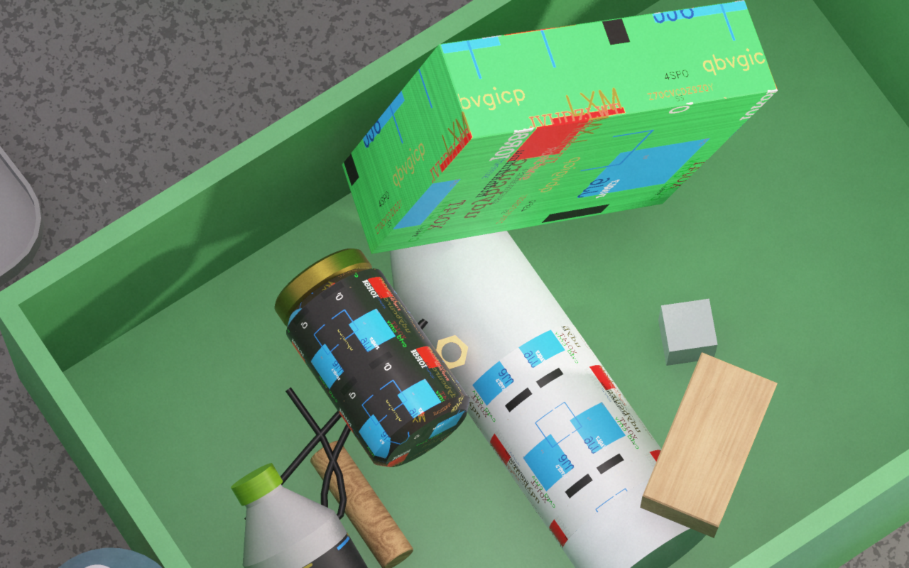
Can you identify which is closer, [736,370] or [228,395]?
[736,370]

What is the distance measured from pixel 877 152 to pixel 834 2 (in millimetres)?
104

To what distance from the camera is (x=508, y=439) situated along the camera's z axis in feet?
7.370

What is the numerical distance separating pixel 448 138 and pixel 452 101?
0.080 feet

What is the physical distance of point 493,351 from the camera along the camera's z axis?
224.6 cm

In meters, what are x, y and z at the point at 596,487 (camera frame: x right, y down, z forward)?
(0.089, 0.127, 2.218)

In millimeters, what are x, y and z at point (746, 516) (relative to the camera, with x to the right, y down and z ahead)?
(188, 150, 2301)

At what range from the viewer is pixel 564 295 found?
2347 millimetres

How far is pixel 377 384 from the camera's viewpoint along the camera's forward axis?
2.184 m

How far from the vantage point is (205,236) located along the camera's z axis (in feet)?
7.442

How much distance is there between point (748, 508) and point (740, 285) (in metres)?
0.151

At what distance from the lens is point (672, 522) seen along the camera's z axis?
7.258ft

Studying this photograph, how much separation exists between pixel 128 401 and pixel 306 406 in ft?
0.380

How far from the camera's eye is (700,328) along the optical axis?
230.7 centimetres

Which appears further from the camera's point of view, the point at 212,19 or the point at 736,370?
the point at 212,19

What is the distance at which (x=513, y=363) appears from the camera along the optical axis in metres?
2.242

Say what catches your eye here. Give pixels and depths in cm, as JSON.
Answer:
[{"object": "jar", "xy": [371, 358], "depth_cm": 218.8}, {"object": "cylinder", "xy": [366, 510], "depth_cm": 227.7}]
